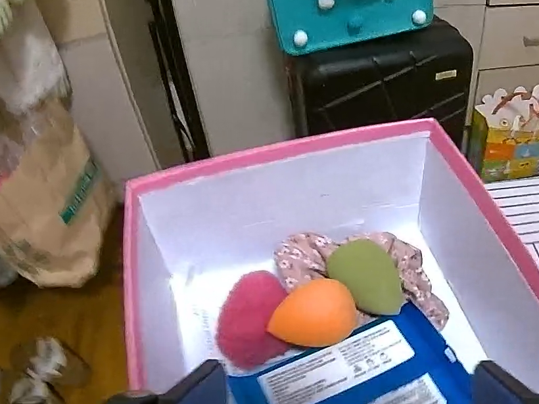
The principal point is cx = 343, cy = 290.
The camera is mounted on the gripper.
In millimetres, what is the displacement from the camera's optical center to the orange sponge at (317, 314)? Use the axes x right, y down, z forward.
(-15, 35, 282)
